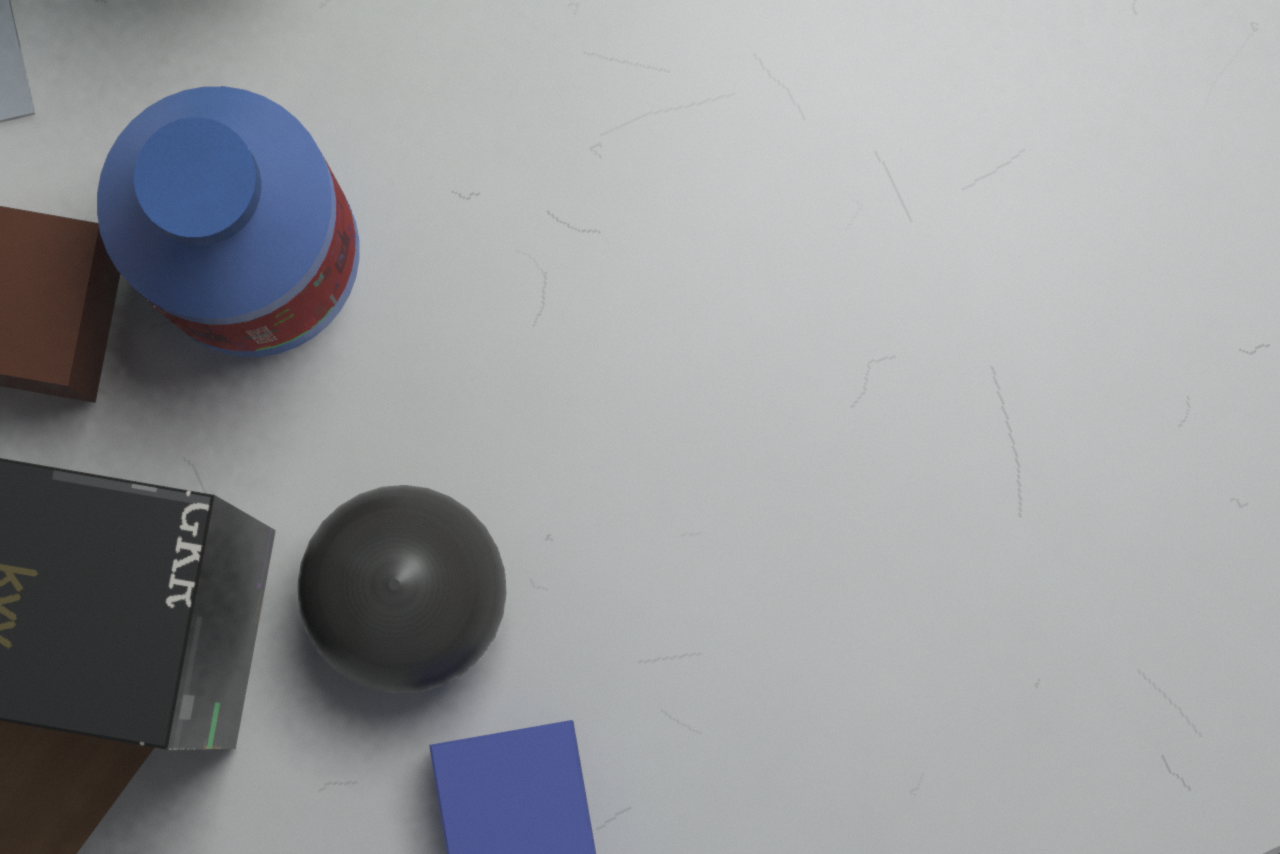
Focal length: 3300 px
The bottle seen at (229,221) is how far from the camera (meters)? 0.812m
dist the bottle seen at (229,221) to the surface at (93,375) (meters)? 0.125m
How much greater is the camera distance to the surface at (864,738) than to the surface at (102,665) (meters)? 0.133m
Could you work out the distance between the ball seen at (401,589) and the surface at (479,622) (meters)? 0.025m
